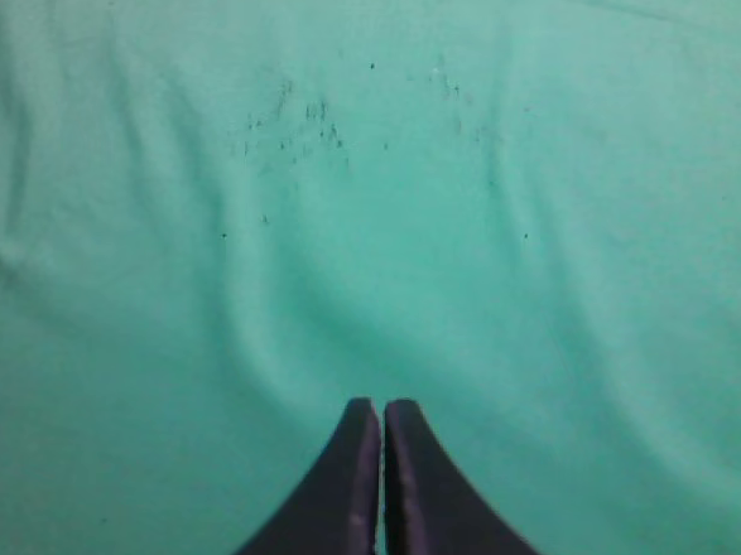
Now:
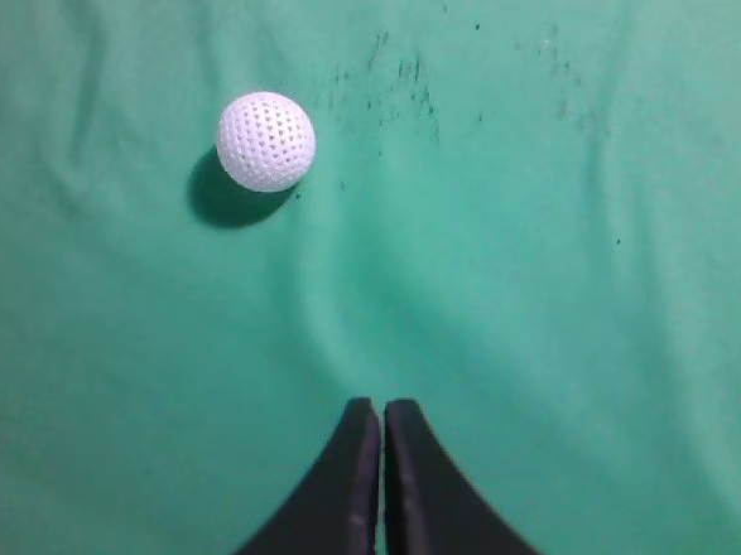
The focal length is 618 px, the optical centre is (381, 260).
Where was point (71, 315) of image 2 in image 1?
[16, 380]
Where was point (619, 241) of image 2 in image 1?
[526, 236]
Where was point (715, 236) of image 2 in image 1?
[612, 219]
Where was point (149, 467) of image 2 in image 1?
[102, 517]
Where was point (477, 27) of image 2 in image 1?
[372, 66]
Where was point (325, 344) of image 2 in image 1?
[263, 371]
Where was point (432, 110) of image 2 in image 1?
[340, 143]
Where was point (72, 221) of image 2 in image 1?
[11, 290]
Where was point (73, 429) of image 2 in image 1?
[25, 490]
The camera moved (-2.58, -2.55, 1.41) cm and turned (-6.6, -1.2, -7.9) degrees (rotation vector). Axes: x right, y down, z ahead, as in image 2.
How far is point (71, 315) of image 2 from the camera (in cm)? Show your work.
In image 1: (16, 380)
Lens distortion: small
With the camera's turn undone = (16, 380) rotated by (6.6, 1.2, 7.9) degrees = (29, 258)
Shift in y = 258 - 315 = -57 px
Pixels from centre = 258 - 260 = -2 px
Depth = (focal length * move down - pixels from centre * move ahead) / shift = (618 * (-2.55) - (-2) * 1.41) / (-57) = (-1575.9 - (-2.82)) / (-57) = -1573.08 / (-57) = 27.6 cm
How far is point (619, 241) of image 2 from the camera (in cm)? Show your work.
In image 1: (526, 236)
Lens distortion: small
With the camera's turn undone = (526, 236) rotated by (6.6, 1.2, 7.9) degrees = (548, 185)
Shift in x = 548 - 619 = -71 px
Pixels from centre = 548 - 381 = 167 px
Depth = (focal length * move right - pixels from centre * move ahead) / shift = (618 * (-2.58) - 167 * 1.41) / (-71) = (-1594.44 - 235.47) / (-71) = -1829.91 / (-71) = 25.8 cm
